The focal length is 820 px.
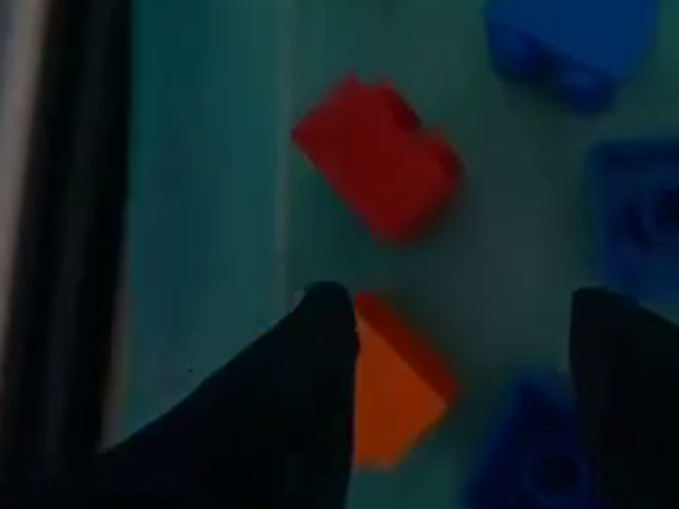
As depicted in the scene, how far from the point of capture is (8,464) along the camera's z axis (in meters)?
0.206

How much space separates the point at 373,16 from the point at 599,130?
6.2 cm

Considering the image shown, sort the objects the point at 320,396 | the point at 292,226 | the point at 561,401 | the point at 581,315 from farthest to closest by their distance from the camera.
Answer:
1. the point at 292,226
2. the point at 561,401
3. the point at 581,315
4. the point at 320,396

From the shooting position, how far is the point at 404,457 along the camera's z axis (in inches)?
7.80

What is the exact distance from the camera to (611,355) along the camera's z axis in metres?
0.091

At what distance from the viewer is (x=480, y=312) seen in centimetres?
19.3

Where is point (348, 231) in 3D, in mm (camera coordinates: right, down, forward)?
(3, -6, 201)

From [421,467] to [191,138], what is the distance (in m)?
0.093

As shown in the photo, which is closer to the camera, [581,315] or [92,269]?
[581,315]

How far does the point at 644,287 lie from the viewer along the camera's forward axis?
0.169 m

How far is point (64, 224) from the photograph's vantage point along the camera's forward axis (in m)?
0.205

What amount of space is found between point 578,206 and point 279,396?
130 millimetres

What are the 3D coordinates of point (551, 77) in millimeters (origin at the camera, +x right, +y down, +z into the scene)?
(46, -39, 174)

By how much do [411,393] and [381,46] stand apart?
86mm

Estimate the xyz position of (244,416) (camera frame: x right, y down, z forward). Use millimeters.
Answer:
(-8, 13, 71)

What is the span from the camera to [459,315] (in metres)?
0.194

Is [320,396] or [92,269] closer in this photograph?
[320,396]

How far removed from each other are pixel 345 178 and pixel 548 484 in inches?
2.95

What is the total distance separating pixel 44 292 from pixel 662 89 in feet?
0.511

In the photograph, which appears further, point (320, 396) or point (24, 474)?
point (24, 474)

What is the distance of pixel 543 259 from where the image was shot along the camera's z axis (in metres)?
0.189

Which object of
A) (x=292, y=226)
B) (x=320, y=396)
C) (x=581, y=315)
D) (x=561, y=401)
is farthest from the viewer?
(x=292, y=226)

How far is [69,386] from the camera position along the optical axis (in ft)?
0.680
